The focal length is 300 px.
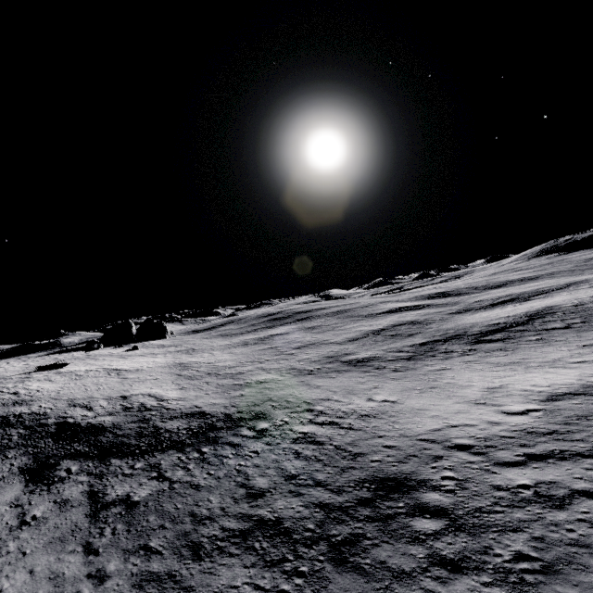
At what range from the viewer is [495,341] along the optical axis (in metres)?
31.1

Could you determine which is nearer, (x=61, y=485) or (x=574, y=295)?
(x=61, y=485)

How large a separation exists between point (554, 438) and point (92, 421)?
32.2 meters

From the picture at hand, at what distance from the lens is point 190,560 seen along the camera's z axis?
1155cm

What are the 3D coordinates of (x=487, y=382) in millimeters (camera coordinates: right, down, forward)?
(14106, 6319, 21859)

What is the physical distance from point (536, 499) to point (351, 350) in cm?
2907

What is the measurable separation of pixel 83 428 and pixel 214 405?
34.3ft

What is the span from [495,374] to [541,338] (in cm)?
995

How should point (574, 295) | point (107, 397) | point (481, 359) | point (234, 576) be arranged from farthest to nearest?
1. point (574, 295)
2. point (107, 397)
3. point (481, 359)
4. point (234, 576)

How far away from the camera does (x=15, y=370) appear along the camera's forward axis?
151 feet

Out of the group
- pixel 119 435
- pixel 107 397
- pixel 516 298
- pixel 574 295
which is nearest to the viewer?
pixel 119 435

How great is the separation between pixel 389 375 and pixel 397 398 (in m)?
5.71

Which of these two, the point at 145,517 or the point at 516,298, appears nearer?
the point at 145,517

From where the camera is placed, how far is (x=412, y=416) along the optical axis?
62.1ft

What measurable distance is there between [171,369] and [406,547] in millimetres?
39950

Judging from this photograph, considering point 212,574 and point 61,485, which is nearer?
point 212,574

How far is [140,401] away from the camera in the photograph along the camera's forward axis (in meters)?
29.6

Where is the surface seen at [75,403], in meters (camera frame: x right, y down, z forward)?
(-21.82, 10.57, 29.28)

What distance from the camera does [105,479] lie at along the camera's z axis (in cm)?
1794

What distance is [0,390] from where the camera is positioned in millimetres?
32250

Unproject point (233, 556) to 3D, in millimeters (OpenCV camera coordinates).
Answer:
(-2427, 9937, 11336)

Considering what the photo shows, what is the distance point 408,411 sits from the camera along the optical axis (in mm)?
19688

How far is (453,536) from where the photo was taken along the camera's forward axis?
33.0 feet
